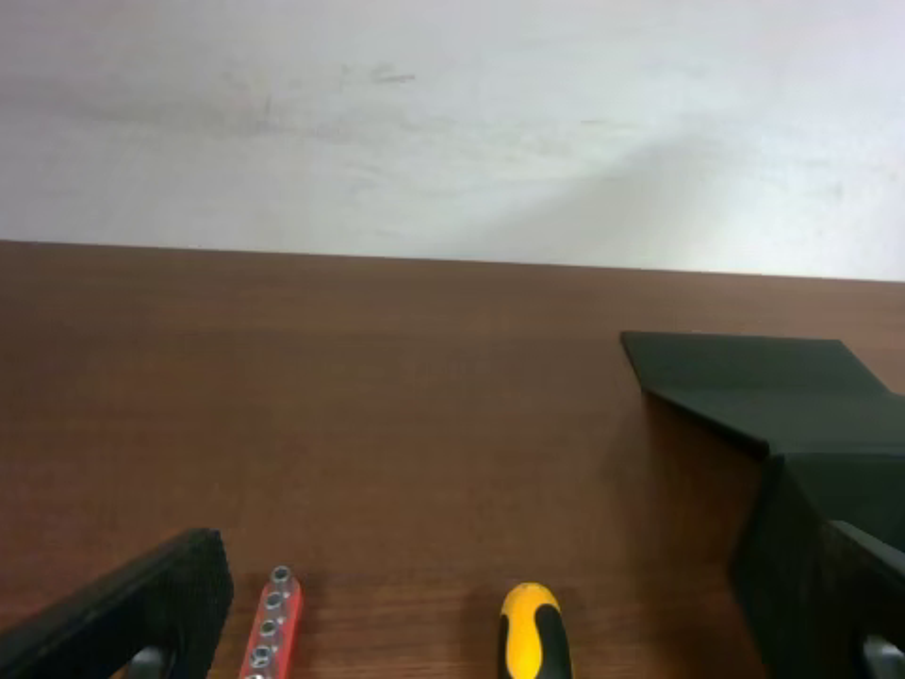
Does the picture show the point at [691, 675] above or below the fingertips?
below

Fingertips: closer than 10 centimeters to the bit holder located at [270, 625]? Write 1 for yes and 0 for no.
0

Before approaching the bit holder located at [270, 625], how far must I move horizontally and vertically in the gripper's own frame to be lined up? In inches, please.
left by 4.0, down by 5.5

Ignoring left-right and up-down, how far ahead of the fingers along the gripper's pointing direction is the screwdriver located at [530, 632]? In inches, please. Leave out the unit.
3.7

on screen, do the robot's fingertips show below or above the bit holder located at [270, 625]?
above

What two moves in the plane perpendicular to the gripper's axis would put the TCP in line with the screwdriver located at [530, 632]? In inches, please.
right by 0.1, down by 5.4

